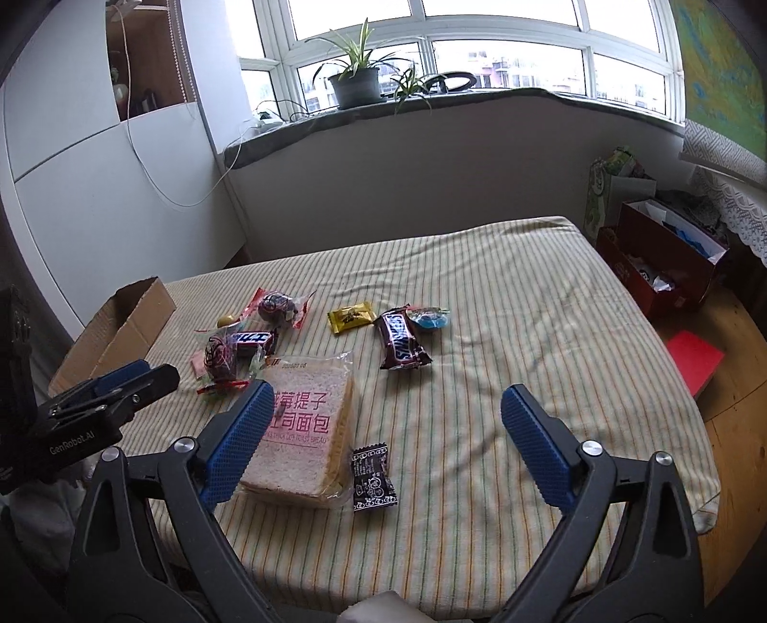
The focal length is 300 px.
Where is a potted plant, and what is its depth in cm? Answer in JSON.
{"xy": [357, 82], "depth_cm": 63.4}
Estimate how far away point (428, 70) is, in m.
1.096
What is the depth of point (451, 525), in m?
0.138
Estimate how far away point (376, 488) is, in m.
0.158
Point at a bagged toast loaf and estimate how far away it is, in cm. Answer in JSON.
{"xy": [307, 432], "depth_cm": 17.0}
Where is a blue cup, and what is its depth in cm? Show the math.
Pixel: (432, 319)
Edges: (409, 318), (449, 318)
Apparent span = 449 − 409 = 40 px
Actual span ≈ 3.7 cm
Depth = focal length × actual span / apparent span = 300 × 3.7 / 40 = 27.8 cm
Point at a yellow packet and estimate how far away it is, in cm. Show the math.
Pixel: (351, 317)
Edges: (329, 323), (373, 310)
Apparent span = √((373 − 329)² + (323 − 310)²) = 46 px
Actual span ≈ 4.8 cm
Depth = focal length × actual span / apparent span = 300 × 4.8 / 46 = 31.3 cm
